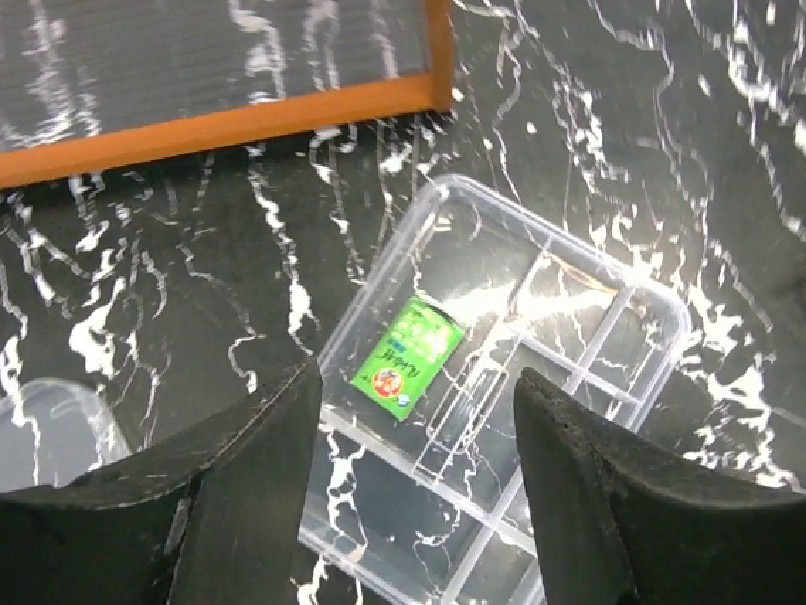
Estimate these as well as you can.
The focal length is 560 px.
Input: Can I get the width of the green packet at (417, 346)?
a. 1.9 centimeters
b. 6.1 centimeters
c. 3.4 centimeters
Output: c
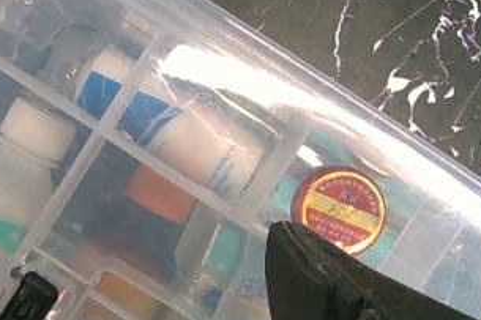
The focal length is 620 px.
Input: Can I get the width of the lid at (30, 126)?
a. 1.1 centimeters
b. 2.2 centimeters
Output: a
